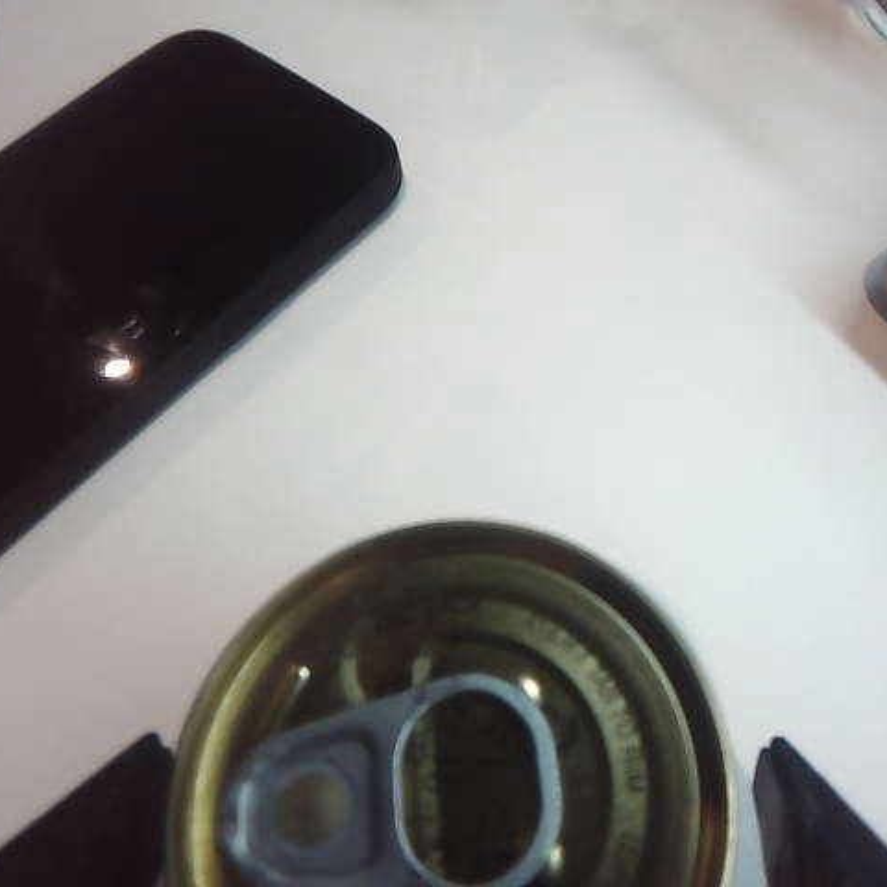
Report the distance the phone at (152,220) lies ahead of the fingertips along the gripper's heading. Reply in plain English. The axial distance from the jaws to the phone at (152,220) is 13.0 cm.
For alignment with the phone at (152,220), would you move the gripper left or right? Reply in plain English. Relative to the gripper, the phone at (152,220) is on the left.
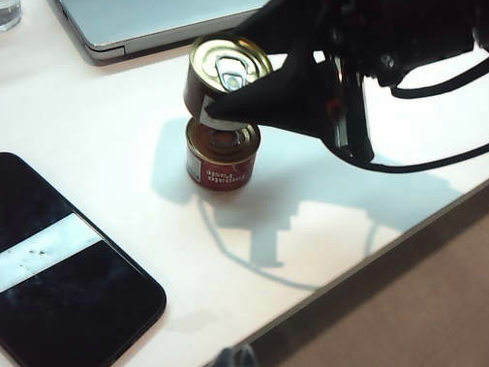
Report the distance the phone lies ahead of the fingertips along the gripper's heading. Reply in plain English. The axial distance from the jaws to the phone is 13.1 cm.
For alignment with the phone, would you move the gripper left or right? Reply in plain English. Relative to the gripper, the phone is on the left.
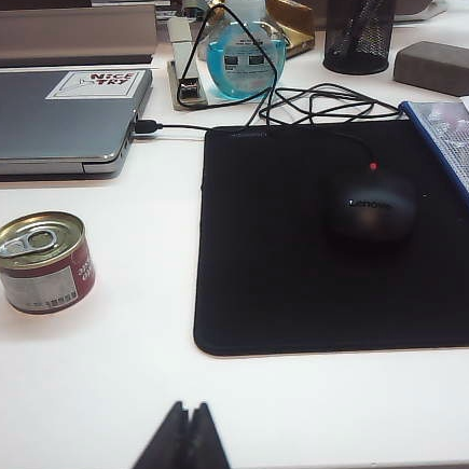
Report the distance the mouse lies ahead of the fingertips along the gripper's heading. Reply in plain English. The axial distance from the jaws to the mouse is 22.5 cm.
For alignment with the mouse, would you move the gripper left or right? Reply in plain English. Relative to the gripper, the mouse is on the right.
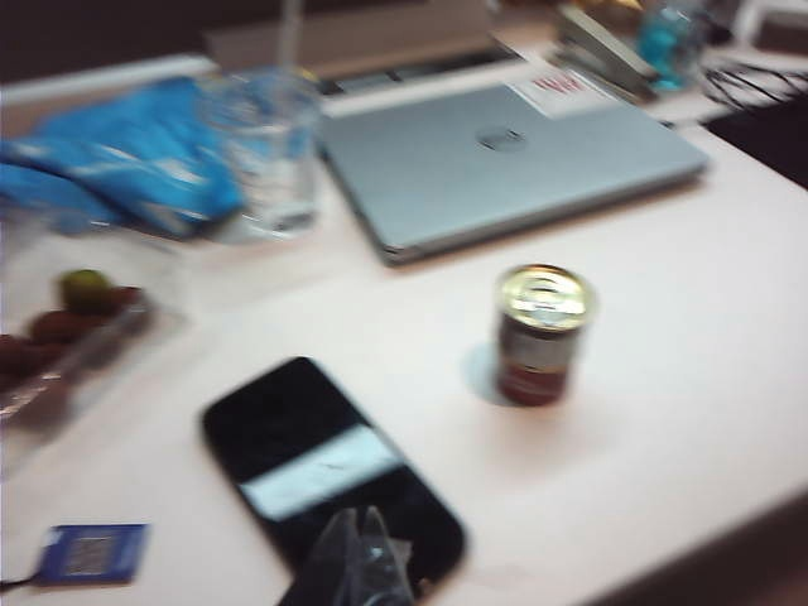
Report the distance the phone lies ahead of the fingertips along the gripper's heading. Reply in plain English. The axial distance from the jaws to the phone is 17.9 cm.
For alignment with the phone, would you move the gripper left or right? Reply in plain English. Relative to the gripper, the phone is on the left.
